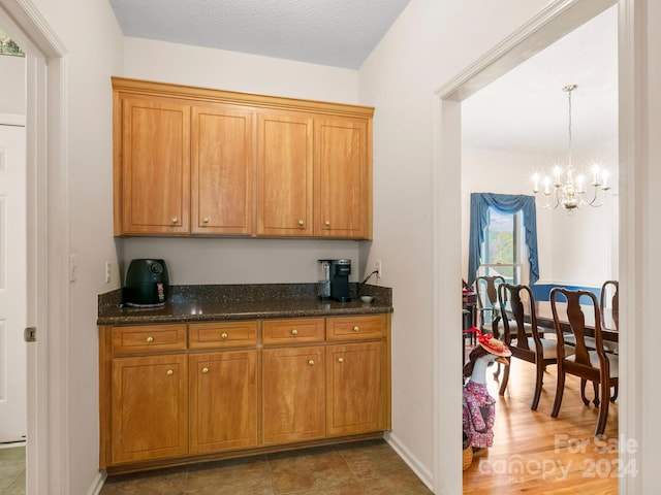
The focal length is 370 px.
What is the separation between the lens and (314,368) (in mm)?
2387

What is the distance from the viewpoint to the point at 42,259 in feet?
5.08

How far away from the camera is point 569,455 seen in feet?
7.87

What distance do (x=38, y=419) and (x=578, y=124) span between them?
5.54m

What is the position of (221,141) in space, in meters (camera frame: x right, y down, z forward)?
(-0.76, -0.73, 2.56)

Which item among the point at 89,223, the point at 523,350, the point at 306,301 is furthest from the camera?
the point at 523,350

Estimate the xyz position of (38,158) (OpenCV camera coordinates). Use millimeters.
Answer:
(-1228, -376, 1552)

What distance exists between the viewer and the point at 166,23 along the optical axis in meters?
2.48

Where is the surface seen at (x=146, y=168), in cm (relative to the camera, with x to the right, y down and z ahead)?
(-121, -52, 242)

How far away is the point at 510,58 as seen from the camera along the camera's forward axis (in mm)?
1563

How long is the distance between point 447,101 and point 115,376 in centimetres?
240

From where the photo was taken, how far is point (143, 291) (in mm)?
2375

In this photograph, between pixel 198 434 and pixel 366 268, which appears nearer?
pixel 198 434

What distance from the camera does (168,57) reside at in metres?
2.72

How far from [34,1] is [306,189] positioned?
5.61 feet

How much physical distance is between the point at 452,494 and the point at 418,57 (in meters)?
2.45

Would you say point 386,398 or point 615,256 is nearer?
point 386,398

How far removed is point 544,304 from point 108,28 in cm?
461

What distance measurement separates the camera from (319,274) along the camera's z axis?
3004mm

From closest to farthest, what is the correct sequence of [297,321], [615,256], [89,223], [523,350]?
[89,223], [297,321], [523,350], [615,256]

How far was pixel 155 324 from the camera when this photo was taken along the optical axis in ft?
7.02

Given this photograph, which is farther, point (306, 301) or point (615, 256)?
point (615, 256)

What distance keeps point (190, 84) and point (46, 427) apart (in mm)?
2319
